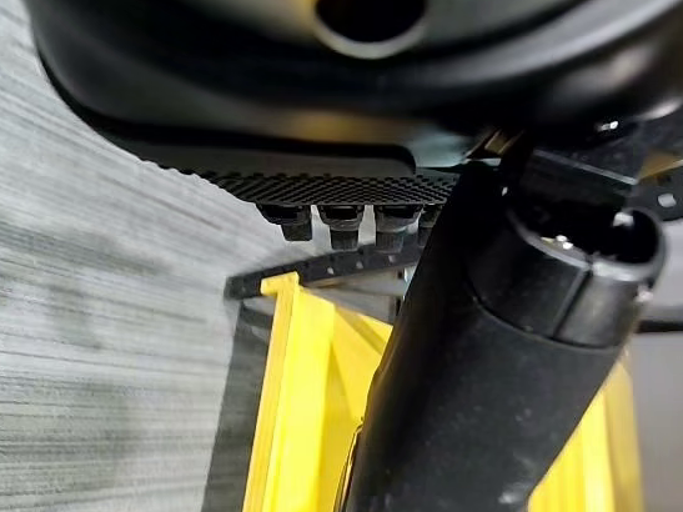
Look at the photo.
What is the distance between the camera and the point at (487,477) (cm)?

6.4 cm

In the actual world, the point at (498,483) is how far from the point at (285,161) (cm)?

6.9 cm

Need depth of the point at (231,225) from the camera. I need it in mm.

732 mm

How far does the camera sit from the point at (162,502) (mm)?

594 mm

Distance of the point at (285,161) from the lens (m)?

0.069 m

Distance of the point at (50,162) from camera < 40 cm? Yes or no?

no

